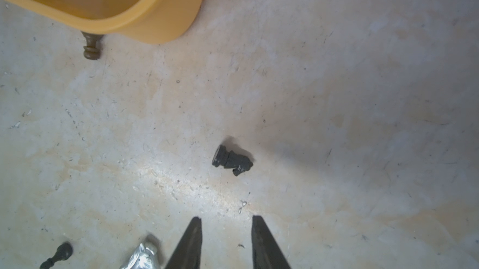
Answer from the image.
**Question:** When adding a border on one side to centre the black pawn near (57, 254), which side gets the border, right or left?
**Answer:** Left.

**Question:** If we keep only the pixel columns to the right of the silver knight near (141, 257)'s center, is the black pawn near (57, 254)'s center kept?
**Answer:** No.

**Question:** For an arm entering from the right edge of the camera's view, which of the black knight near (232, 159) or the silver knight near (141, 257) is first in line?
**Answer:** The black knight.

